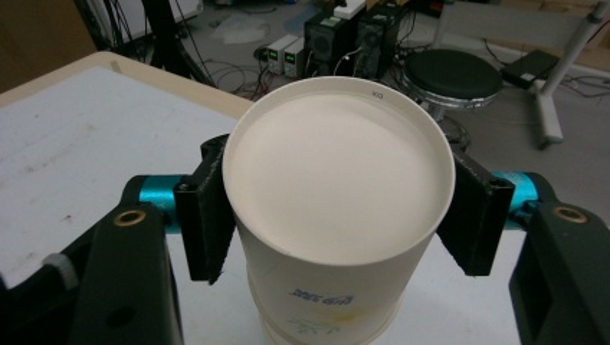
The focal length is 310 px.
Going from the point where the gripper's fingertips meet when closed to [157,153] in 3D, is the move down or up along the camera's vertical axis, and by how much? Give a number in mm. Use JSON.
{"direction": "up", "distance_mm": 33}

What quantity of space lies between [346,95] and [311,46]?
159.3 centimetres

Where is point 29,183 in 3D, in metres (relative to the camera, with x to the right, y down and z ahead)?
(-0.352, 0.015, 0.397)

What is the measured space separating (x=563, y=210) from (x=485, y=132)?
5.599ft

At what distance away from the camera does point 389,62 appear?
186.6 cm

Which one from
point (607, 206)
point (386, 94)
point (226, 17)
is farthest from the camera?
point (226, 17)

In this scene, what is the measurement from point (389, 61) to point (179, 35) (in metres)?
1.16

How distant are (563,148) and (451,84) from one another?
92.8cm

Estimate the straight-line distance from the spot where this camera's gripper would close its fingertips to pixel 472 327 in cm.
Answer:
26.0

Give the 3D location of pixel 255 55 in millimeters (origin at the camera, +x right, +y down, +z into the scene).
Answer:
(-317, -748, 2002)

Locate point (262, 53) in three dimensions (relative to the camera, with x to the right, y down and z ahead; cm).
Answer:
(-26.4, -73.9, 195.2)

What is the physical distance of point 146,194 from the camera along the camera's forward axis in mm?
83

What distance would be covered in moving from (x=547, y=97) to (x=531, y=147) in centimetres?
35.2

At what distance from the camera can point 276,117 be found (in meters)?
0.10

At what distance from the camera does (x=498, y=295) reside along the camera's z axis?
302 millimetres

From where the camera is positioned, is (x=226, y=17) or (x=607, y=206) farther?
(x=226, y=17)

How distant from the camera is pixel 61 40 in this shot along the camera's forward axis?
5.254 feet

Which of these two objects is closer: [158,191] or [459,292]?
[158,191]

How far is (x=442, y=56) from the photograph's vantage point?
1.09 meters

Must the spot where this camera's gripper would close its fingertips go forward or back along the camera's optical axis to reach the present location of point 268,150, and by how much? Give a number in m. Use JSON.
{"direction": "back", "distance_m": 0.018}

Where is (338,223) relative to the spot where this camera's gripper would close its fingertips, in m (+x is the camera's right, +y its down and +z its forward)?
(0.000, 0.007, -0.031)

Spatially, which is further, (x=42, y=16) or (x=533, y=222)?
(x=42, y=16)

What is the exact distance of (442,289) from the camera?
0.30 metres

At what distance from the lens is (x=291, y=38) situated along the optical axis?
187.4 centimetres

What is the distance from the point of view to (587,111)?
5.485ft

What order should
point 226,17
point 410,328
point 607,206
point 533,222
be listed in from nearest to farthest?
1. point 533,222
2. point 410,328
3. point 607,206
4. point 226,17

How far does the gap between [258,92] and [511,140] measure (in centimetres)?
131.7
